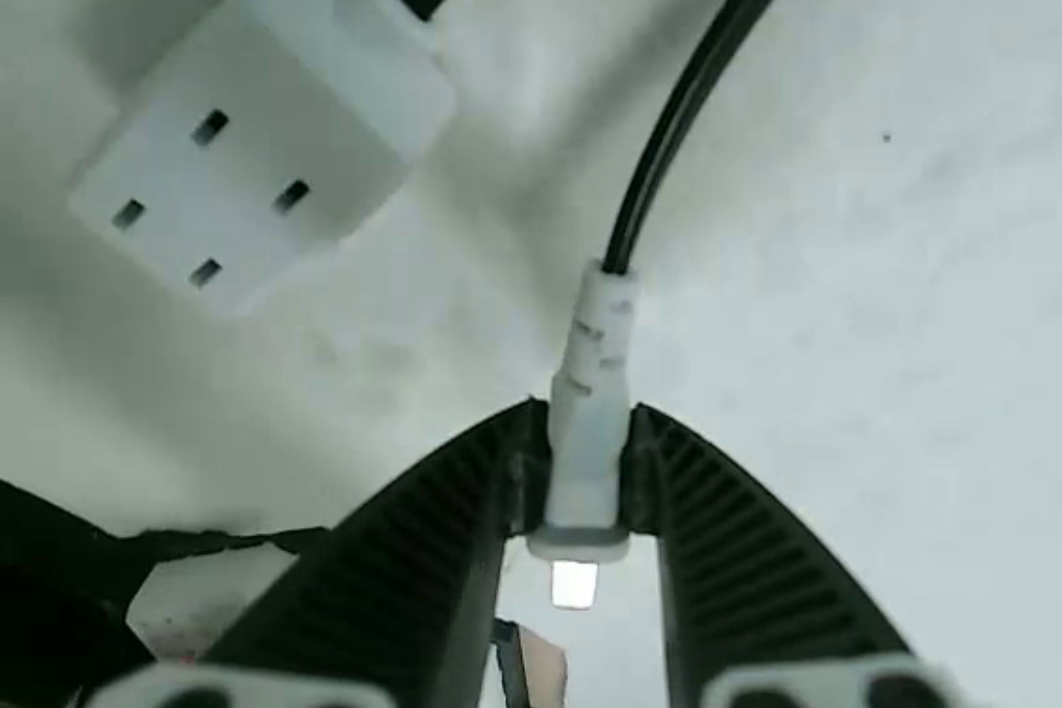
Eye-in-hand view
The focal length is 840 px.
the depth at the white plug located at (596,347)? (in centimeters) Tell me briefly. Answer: In this image, the depth of the white plug located at (596,347) is roughly 11.6 cm.
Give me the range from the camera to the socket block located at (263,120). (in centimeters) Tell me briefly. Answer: The estimated depth of the socket block located at (263,120) from the camera is 10.2 cm.
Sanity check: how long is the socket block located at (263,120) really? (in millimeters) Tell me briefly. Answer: The physical length of the socket block located at (263,120) comes to roughly 51 mm.
